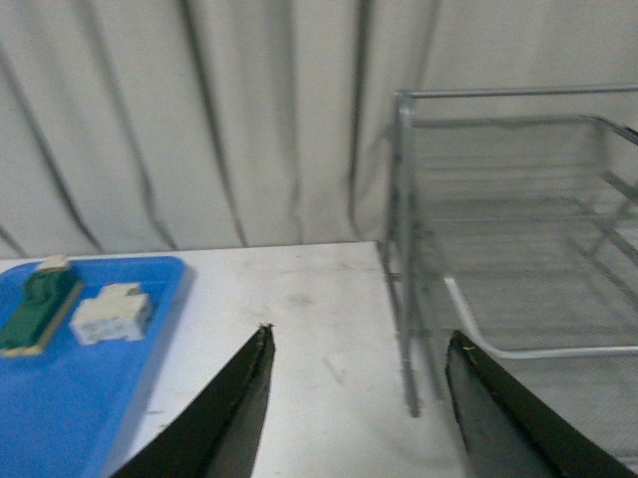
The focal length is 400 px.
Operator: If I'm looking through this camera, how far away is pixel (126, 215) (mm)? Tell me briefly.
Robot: The range from the camera to pixel (126, 215) is 578 mm.
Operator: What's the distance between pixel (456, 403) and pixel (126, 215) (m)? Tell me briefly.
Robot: The direct distance between pixel (456, 403) and pixel (126, 215) works out to 0.583 m.
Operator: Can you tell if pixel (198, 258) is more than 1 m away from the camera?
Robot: no
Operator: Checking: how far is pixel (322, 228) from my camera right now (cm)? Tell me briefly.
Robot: The distance from the camera to pixel (322, 228) is 60.0 cm.
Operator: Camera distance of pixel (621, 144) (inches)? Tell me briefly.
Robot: The distance from the camera to pixel (621, 144) is 18.7 in.
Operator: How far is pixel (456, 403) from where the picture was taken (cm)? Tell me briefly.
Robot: Pixel (456, 403) lies at roughly 9.2 cm from the camera.
